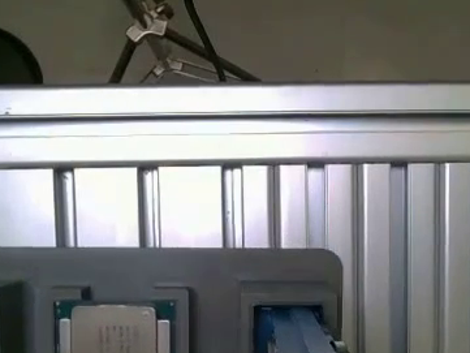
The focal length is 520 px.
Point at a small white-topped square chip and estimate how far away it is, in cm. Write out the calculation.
Position in the image: (112, 336)
Endpoints: (72, 352), (156, 352)
Size in pixels = 156 − 72 = 84 px
Physical size ≈ 3.7 cm
Depth = focal length × physical size / size in pixels = 520 × 3.7 / 84 = 22.9 cm
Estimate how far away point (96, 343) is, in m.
0.229
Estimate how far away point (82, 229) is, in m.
0.244
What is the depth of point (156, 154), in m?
0.245
